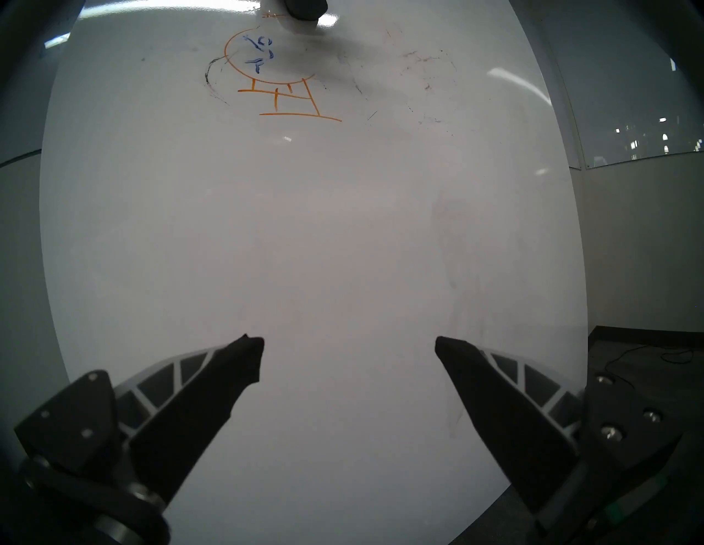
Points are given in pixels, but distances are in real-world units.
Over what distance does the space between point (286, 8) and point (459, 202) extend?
1.171ft

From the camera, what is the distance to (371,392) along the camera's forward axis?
31.3 cm

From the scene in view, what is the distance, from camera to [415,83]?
37.6cm

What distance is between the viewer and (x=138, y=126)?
0.202 meters

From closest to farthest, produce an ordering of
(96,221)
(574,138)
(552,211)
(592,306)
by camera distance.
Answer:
(96,221)
(552,211)
(574,138)
(592,306)

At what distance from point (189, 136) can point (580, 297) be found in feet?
3.062

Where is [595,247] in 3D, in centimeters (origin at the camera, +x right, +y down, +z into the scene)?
(170.4, -15.9, 161.2)

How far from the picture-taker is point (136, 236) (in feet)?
0.666

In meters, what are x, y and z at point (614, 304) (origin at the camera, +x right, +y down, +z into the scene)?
(1.859, 0.235, 1.564)

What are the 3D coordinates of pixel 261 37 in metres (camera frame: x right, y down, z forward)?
(-0.100, -0.263, 0.259)

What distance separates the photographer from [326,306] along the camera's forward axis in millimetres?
289

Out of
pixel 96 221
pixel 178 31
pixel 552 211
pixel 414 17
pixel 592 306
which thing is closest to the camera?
pixel 96 221

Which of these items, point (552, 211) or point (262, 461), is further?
point (552, 211)

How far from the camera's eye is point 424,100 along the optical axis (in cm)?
38.3

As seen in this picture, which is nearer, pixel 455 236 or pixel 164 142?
pixel 164 142

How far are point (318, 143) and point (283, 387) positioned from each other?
0.264 m

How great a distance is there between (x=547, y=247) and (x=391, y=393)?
50.2 cm

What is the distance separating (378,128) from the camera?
335 millimetres

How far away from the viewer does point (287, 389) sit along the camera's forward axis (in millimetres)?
263

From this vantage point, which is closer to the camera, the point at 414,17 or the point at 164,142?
the point at 164,142

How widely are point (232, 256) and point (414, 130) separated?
30.4cm

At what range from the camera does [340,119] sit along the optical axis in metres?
0.308

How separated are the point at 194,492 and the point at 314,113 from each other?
41.1 centimetres
